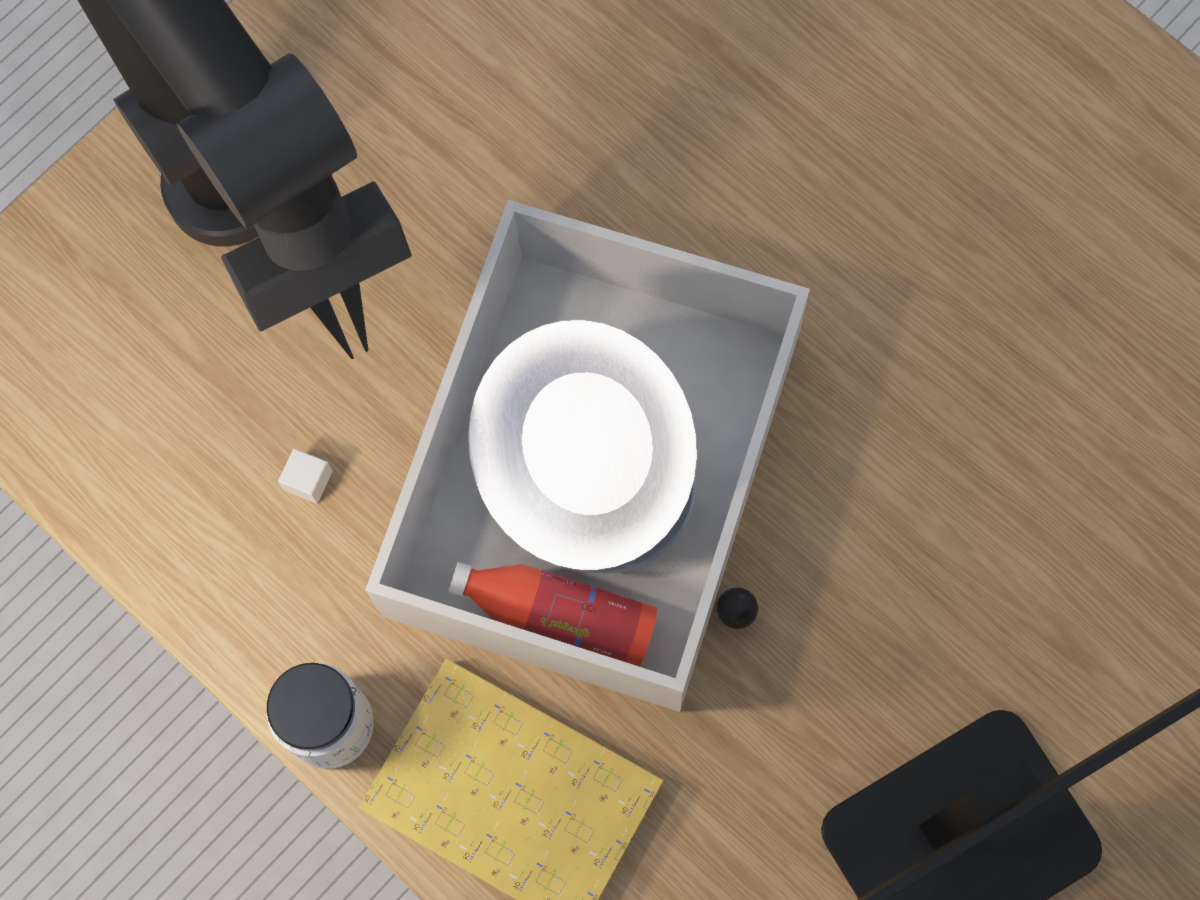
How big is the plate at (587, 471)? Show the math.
Actual size: about 23.1 cm
Edges: (556, 322), (608, 567)
Size in pixels = sqrt((608 - 556)^2 + (567 - 322)^2) = 250 px
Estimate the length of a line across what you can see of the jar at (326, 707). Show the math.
Actual size: about 8.1 cm
Edges: (286, 748), (352, 682)
Size in pixels = sqrt((352 - 286)^2 + (748 - 682)^2) = 93 px
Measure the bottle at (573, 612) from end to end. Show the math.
Actual size: about 19.1 cm
Edges: (453, 574), (650, 637)
Size in pixels = sqrt((650 - 453)^2 + (637 - 574)^2) = 207 px
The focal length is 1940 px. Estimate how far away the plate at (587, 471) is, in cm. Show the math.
Depth = focal length * actual size / size in pixels = 1940 * 23.1 / 250 = 179.3 cm
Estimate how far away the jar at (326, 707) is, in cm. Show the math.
Depth = focal length * actual size / size in pixels = 1940 * 8.1 / 93 = 169.0 cm
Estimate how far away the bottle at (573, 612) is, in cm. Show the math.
Depth = focal length * actual size / size in pixels = 1940 * 19.1 / 207 = 179.0 cm
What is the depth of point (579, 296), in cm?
195.2
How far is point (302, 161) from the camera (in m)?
1.480
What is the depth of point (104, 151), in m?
2.010
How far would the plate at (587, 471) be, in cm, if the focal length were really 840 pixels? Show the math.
Depth = focal length * actual size / size in pixels = 840 * 23.1 / 250 = 77.6 cm
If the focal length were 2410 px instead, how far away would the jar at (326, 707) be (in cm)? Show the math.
Depth = focal length * actual size / size in pixels = 2410 * 8.1 / 93 = 209.9 cm
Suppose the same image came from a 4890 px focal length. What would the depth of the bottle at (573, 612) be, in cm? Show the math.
Depth = focal length * actual size / size in pixels = 4890 * 19.1 / 207 = 451.2 cm
